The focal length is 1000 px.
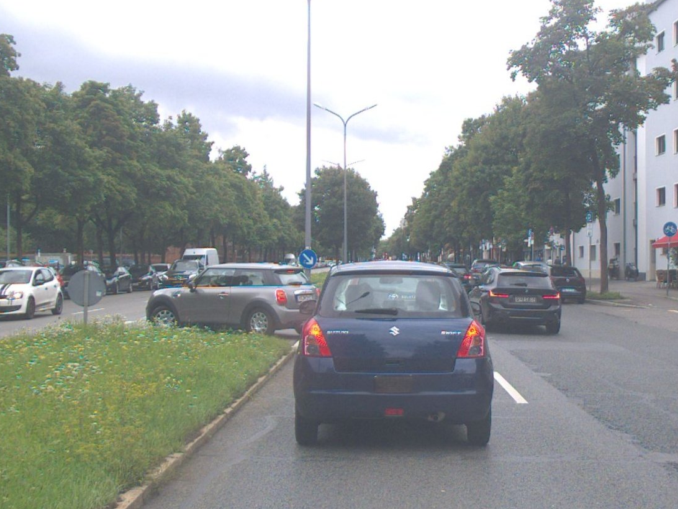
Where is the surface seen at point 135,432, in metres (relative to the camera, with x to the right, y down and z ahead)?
(-1.36, 1.14, 6.88)

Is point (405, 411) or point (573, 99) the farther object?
point (573, 99)

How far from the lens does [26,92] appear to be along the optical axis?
126 ft

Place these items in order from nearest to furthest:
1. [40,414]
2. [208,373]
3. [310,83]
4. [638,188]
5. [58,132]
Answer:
1. [40,414]
2. [208,373]
3. [310,83]
4. [58,132]
5. [638,188]

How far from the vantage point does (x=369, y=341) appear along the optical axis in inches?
317

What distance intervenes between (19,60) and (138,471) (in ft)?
118

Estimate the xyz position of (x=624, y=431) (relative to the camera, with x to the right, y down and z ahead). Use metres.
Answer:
(2.64, 1.56, 9.10)

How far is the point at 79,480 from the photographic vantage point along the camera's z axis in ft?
19.0

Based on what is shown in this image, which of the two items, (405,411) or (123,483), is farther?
(405,411)

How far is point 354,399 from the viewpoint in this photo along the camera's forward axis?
8.02m

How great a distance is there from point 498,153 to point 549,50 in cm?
2668

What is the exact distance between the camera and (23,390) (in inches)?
369

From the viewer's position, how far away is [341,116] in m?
62.0

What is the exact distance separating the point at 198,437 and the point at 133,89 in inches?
2291

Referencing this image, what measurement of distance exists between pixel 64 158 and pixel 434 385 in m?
41.3

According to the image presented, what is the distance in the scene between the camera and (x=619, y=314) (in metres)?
30.1

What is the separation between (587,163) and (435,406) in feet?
113

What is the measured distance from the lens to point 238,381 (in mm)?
10867

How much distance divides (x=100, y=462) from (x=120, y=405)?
2.34 metres

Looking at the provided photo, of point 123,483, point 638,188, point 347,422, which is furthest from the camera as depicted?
point 638,188

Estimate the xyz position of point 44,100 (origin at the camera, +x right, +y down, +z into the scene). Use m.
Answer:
(-13.35, -6.66, 46.96)

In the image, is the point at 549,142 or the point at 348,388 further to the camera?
the point at 549,142

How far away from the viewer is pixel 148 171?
62129 millimetres
